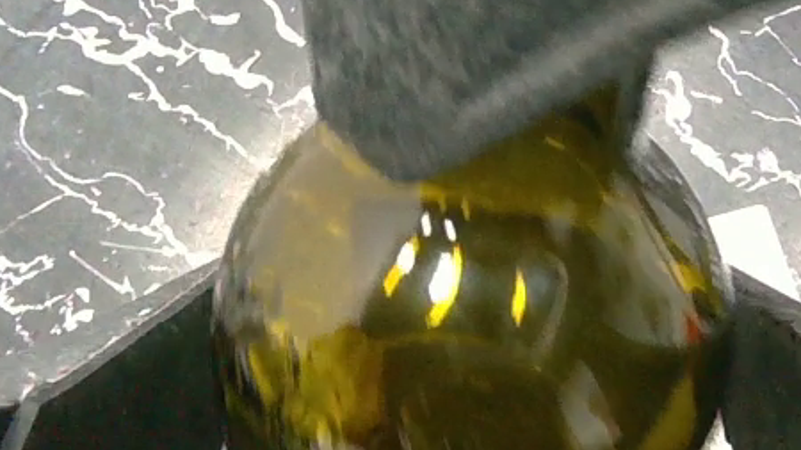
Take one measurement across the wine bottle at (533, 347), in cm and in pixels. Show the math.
Actual size ~ 7.5 cm
Opposite edges: (224, 401), (728, 314)
Size in pixels = sqrt((728 - 224)**2 + (401 - 314)**2) = 511 px
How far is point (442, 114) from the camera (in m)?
0.062
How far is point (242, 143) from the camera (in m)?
0.305
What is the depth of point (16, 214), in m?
0.301
